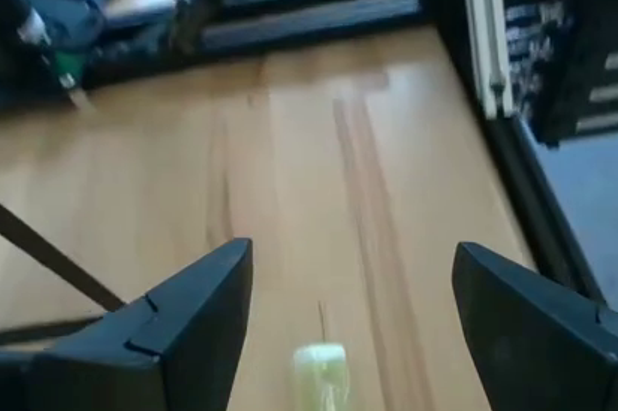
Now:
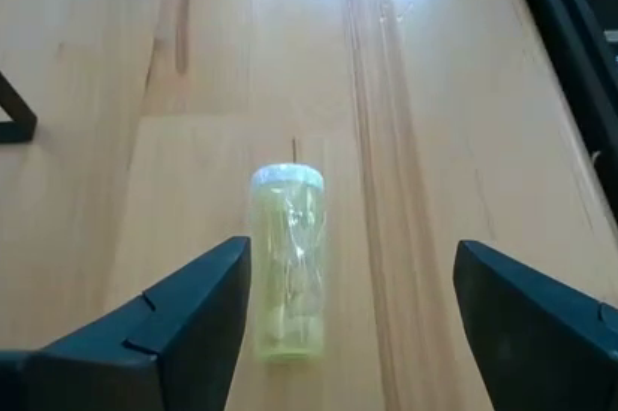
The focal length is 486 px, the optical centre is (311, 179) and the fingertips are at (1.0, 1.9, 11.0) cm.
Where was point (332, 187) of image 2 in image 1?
[351, 347]
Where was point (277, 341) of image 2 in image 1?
out of view
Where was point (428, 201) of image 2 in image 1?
[423, 350]
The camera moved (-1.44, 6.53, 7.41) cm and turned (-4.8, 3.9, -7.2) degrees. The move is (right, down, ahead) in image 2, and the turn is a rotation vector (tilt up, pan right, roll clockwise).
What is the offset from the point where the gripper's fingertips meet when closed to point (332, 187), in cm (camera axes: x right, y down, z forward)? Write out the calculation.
Same point in image 1: (351, 347)
Lens distortion: small
With the camera's turn undone = (351, 347) rotated by (4.8, -3.9, 7.2) degrees = (299, 304)
Parallax in y = 304 - 187 = 117 px
Pixels from centre = 304 - 179 = 125 px
Depth = (focal length * move down - pixels from centre * move ahead) / parallax = (486 * 6.53 - 125 * 7.41) / 117 = (3173.58 - 926.25) / 117 = 2247.33 / 117 = 19.2 cm
Right of the camera = (x - centre x) * depth / focal length = (332 - 311) * 19.2 / 486 = 0.8 cm
Down from the camera = (y - centre y) * depth / focal length = (187 - 179) * 19.2 / 486 = 0.3 cm
Offset = (right, down, depth) - fingertips = (0.8, 0.3, 19.2) - (1.0, 1.9, 11.0) = (-0.2, -1.6, 8.2) cm
Between the fingers? no
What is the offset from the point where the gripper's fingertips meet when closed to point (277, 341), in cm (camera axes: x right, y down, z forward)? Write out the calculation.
Same point in image 1: out of view, so can't triangulate
Depth: about 16.1 cm
Right of the camera = (x - centre x) * depth / focal length = (277 - 311) * 16.1 / 486 = -1.1 cm
Down from the camera = (y - centre y) * depth / focal length = (341 - 179) * 16.1 / 486 = 5.4 cm
Offset = (right, down, depth) - fingertips = (-1.1, 5.4, 16.1) - (1.0, 1.9, 11.0) = (-2.1, 3.5, 5.1) cm
Between the fingers? no
